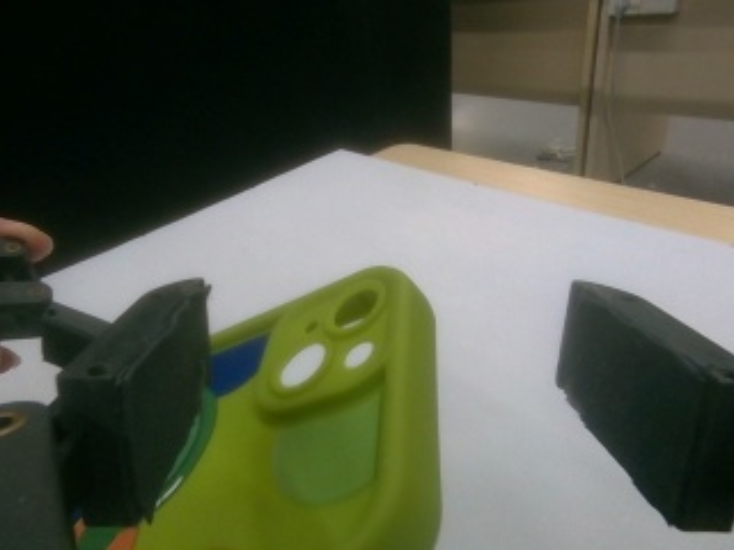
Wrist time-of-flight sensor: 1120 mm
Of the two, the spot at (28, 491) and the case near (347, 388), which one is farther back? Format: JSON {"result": "case near (347, 388)"}
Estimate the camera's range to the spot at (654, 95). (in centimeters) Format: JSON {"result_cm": 144}
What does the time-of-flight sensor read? 1120 mm
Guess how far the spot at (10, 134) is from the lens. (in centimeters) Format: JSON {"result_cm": 68}
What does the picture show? A green phone case with camera cutouts lies on a white surface between two dark gripper jaws.
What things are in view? A green phone case, dark gripper jaws, a white tabletop, part of a hand and a dark backdrop.
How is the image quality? Slightly blurry and grainy
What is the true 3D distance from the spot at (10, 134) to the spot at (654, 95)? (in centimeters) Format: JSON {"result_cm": 156}
